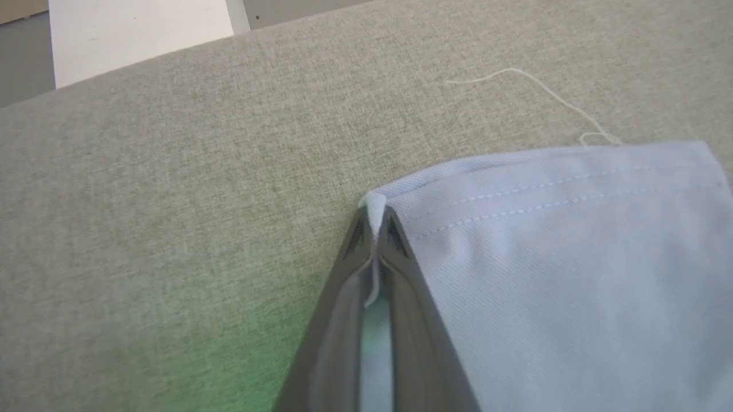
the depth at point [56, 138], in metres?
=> about 0.097 m
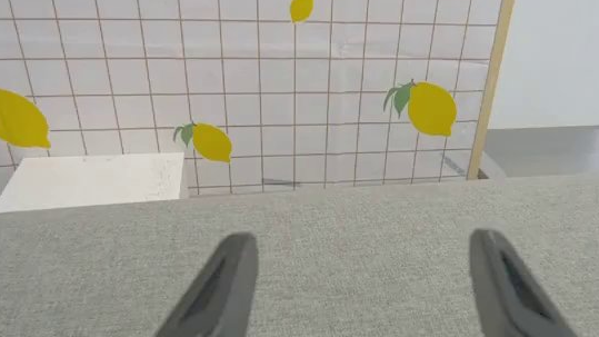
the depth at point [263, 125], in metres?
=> about 0.812 m
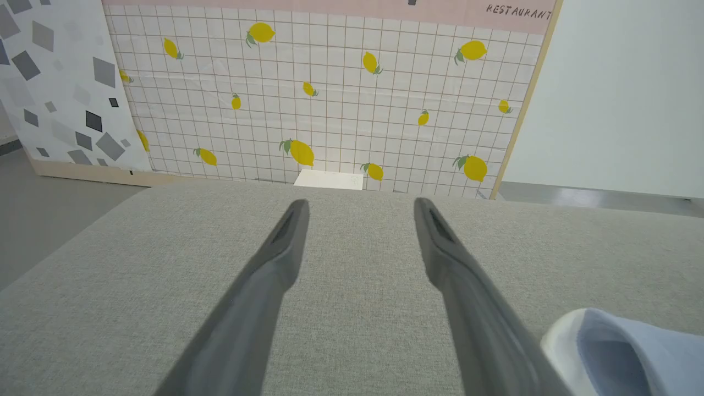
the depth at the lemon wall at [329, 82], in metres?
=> about 0.797 m
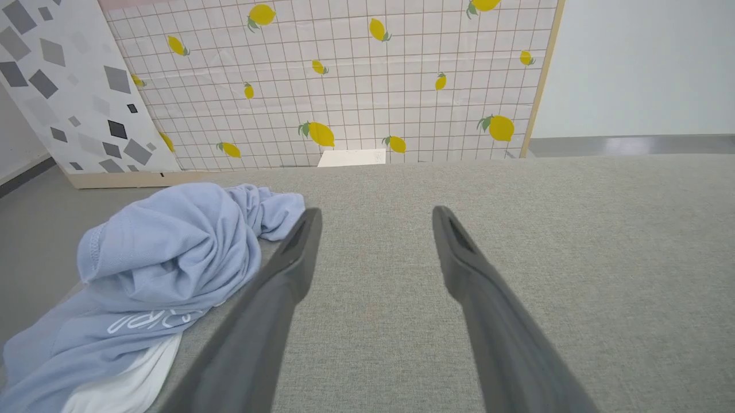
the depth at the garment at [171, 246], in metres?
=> about 0.207 m
